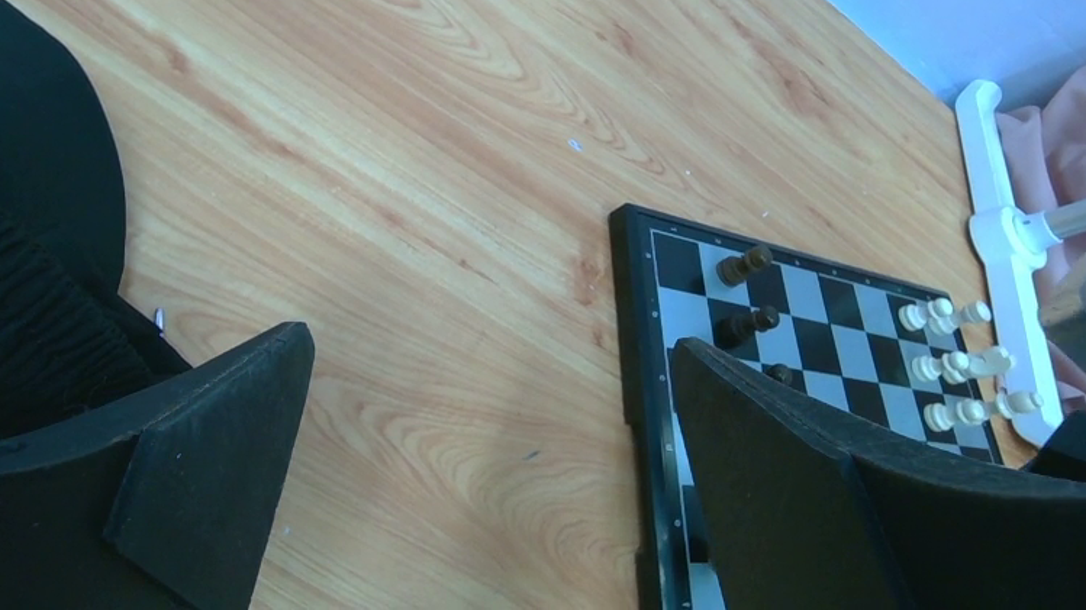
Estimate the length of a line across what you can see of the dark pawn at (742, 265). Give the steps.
True size ≈ 2.9 cm
Opposite edges: (720, 277), (770, 252)
Apparent size = √((770 − 720)² + (277 − 252)²) = 56 px
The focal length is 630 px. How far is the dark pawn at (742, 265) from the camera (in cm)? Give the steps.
Depth = focal length × true size / apparent size = 630 × 2.9 / 56 = 32.6 cm
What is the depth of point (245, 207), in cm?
25.1
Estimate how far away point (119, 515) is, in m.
0.075
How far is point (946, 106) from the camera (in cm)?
60.0
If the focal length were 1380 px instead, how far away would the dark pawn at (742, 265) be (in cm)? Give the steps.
Depth = focal length × true size / apparent size = 1380 × 2.9 / 56 = 71.5 cm
